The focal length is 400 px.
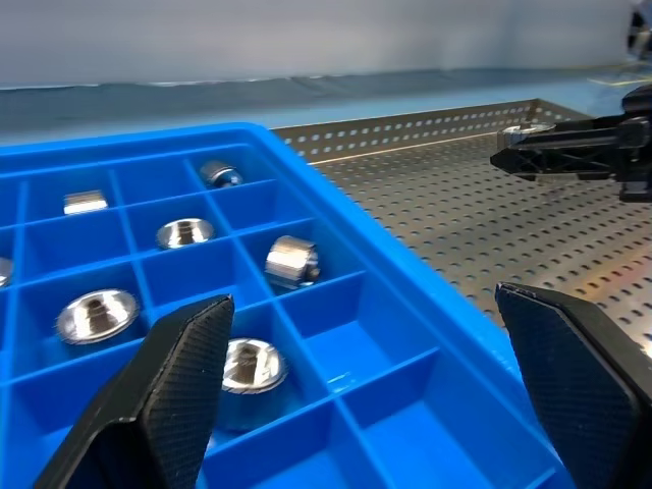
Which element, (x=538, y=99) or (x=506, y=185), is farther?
(x=538, y=99)

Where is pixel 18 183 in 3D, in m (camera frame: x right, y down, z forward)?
(-0.195, -0.041, 0.252)

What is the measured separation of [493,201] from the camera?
0.388 m

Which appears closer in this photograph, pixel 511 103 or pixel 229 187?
pixel 229 187

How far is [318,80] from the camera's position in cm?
66.3

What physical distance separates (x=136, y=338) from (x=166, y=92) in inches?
18.44

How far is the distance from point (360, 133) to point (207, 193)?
0.751 ft

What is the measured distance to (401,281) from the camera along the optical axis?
18.4cm

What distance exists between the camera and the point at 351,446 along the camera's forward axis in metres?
0.144

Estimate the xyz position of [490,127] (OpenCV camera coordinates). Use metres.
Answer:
(0.224, -0.164, 0.545)

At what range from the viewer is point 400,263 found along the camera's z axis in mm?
187

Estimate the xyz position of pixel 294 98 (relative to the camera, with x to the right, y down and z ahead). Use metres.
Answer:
(-0.046, -0.220, 0.589)

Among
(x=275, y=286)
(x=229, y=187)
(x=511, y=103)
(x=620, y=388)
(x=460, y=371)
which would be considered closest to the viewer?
(x=620, y=388)

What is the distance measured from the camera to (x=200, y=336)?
0.082 m

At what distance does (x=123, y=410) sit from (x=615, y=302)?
0.326m

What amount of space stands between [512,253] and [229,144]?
242mm

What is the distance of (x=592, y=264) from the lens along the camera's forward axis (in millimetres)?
317

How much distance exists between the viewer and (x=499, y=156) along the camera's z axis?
31.4 cm

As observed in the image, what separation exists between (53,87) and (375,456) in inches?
24.15

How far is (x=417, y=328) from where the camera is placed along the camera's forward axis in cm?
17.9

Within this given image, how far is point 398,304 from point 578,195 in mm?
334

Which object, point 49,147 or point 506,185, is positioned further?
point 506,185

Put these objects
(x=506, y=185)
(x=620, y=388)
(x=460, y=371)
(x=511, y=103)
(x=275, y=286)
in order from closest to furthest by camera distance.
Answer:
(x=620, y=388), (x=460, y=371), (x=275, y=286), (x=506, y=185), (x=511, y=103)
